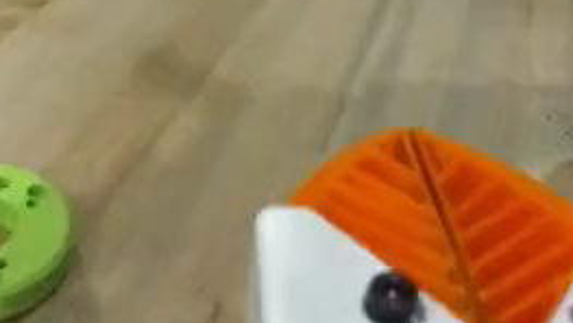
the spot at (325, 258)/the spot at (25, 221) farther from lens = The spot at (25, 221)
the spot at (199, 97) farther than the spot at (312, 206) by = 14 in
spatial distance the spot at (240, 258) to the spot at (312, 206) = 10 in
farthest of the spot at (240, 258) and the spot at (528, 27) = The spot at (528, 27)
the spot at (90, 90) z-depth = 19 in
